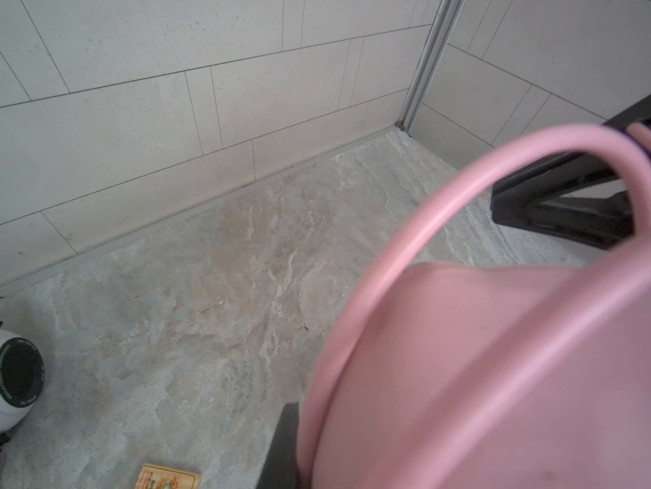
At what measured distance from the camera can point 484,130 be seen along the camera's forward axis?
677 millimetres

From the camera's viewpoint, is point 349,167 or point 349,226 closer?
point 349,226

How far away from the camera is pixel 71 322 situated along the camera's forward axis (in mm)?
330

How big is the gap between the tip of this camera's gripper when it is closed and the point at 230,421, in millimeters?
271

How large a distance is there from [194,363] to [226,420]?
0.078 meters

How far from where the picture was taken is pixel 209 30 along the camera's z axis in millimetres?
362

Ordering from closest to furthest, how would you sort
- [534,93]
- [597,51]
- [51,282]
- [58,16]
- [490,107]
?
[58,16], [51,282], [597,51], [534,93], [490,107]

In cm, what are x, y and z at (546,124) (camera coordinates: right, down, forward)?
(42.9, -21.8, 59.2)

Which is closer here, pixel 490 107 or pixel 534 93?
pixel 534 93

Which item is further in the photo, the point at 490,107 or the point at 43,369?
the point at 490,107

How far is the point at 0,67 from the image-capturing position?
0.829 ft

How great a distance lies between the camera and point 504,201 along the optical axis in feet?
0.487

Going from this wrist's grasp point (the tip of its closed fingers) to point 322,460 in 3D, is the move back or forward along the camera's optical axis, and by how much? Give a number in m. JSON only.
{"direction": "back", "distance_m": 0.031}

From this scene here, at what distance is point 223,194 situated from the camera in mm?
542

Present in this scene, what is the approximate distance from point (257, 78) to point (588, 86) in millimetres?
568

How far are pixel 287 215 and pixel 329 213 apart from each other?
80 millimetres

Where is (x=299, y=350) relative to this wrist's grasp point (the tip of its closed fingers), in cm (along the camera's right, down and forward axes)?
(-2.8, 8.0, 27.4)

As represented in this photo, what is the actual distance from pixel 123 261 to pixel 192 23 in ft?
1.057

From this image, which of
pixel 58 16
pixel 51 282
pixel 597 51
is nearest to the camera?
pixel 58 16

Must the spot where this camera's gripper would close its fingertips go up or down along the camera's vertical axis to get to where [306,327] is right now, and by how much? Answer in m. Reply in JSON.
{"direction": "down", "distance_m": 0.056}

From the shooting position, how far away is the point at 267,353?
1.160ft

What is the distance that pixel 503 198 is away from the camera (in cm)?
14.8

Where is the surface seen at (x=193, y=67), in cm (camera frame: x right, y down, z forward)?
(-18.4, -22.7, 37.4)

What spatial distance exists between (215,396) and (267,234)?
0.247m

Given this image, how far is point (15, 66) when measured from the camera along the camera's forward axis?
259 mm

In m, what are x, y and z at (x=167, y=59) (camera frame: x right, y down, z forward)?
(-0.206, -0.223, 0.348)

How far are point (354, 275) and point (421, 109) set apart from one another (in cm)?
53.3
